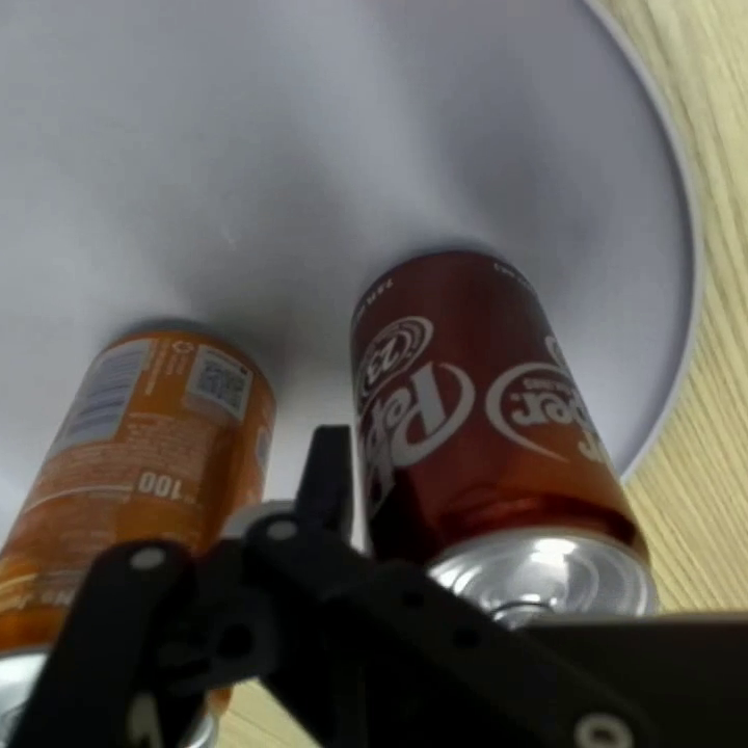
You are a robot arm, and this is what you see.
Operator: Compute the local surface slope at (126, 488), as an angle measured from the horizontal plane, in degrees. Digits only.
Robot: 88
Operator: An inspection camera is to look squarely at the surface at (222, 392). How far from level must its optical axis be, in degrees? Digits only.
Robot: 2
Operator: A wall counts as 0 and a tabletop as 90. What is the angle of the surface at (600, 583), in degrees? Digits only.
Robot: 87
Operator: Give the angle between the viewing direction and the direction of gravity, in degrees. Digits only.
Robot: 37
